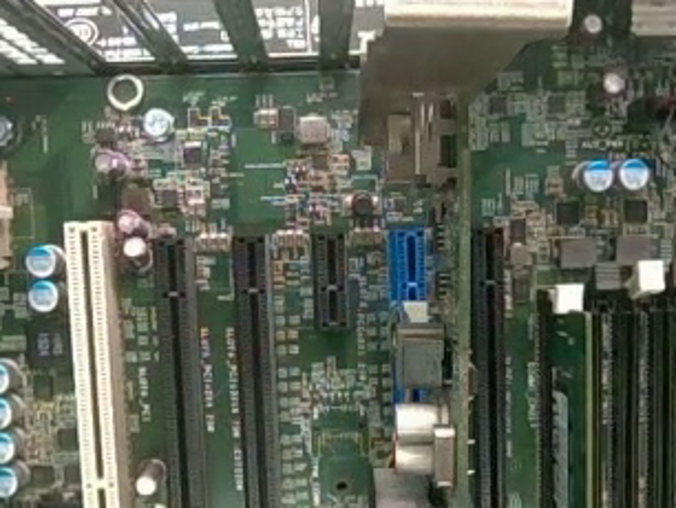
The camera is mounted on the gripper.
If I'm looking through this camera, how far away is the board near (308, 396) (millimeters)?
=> About 234 millimeters from the camera.
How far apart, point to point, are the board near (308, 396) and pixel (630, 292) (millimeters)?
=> About 89 millimeters, straight-line.
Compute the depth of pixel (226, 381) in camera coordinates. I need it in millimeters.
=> 234 millimeters from the camera.
